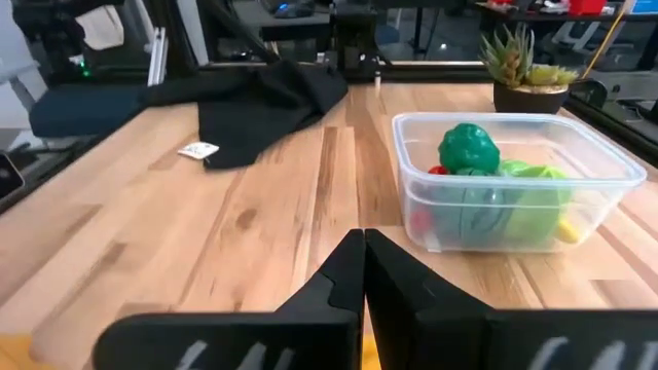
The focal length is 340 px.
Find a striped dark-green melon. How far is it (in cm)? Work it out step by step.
Location: (483, 214)
Endpoints: (434, 217), (508, 217)
Size in the image = 508 − 434 = 74 px
Real size ≈ 5.2 cm
Depth = focal length × real size / size in the image = 340 × 5.2 / 74 = 23.9 cm
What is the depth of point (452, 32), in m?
3.17
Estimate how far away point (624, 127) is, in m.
0.47
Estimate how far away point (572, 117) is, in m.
0.54
